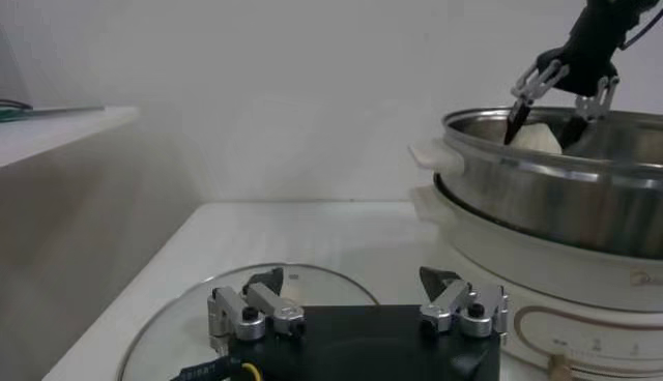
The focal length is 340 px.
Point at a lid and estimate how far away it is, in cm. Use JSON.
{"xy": [169, 347], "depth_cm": 37.2}
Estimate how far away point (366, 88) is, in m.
0.641
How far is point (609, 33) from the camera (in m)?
0.365
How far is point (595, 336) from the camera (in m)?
0.295
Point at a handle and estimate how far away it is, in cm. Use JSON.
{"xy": [436, 156], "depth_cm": 35.3}
